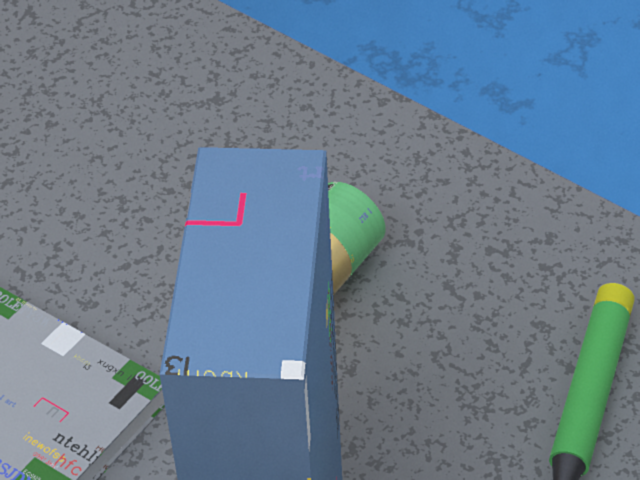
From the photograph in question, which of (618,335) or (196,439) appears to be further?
(618,335)

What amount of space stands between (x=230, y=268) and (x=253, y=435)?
47 mm

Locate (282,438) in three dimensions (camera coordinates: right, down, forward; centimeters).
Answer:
(-1.0, 5.5, 47.8)

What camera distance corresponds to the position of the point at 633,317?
0.697m

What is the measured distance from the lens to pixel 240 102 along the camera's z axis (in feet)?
2.598

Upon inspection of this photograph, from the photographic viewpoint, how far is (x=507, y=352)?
687mm

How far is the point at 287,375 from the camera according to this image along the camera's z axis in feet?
1.501

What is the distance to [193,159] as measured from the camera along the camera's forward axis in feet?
2.519

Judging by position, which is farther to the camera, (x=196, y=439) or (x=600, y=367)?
(x=600, y=367)

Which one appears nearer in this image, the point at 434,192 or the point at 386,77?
the point at 434,192

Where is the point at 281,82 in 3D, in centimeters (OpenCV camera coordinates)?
(-1.8, -7.3, 80.0)

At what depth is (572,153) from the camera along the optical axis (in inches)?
69.44

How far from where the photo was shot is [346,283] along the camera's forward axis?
0.715 m

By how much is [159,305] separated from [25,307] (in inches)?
2.15

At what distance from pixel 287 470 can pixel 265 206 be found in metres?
0.076

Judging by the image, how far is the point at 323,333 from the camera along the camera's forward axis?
0.524 meters

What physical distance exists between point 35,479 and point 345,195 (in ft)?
0.558
